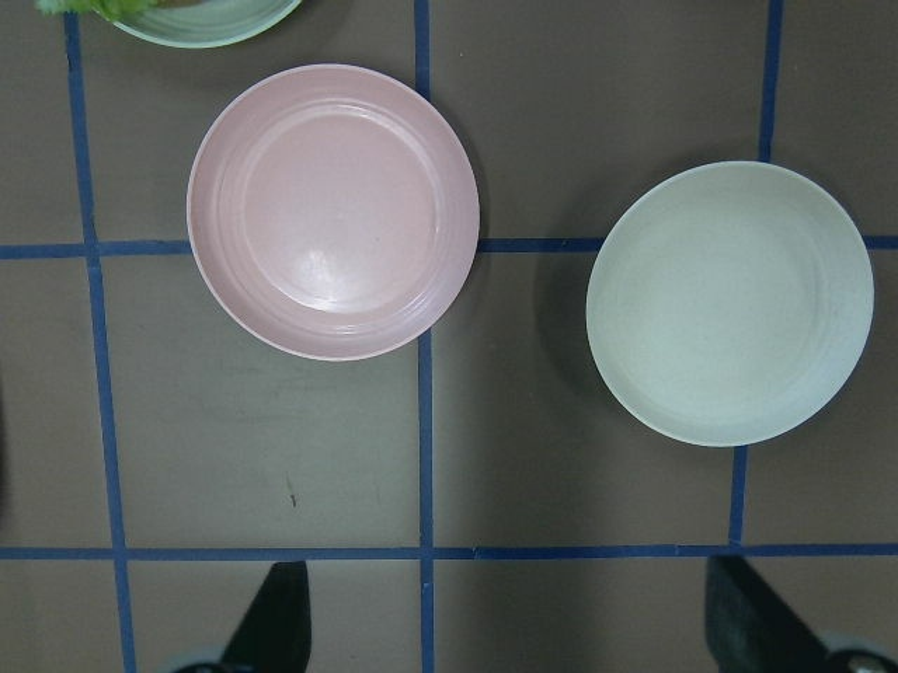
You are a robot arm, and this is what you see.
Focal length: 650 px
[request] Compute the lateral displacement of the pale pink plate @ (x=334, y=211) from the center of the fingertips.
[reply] It comes to 0.100 meters left.
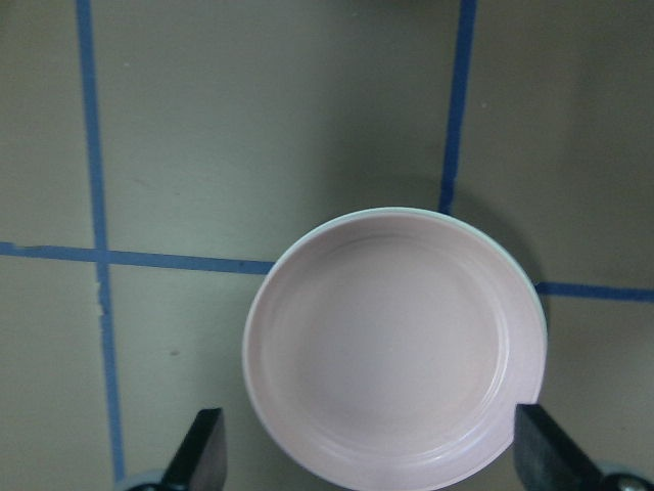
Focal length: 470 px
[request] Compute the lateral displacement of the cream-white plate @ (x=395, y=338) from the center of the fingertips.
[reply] It comes to 0.034 meters right.
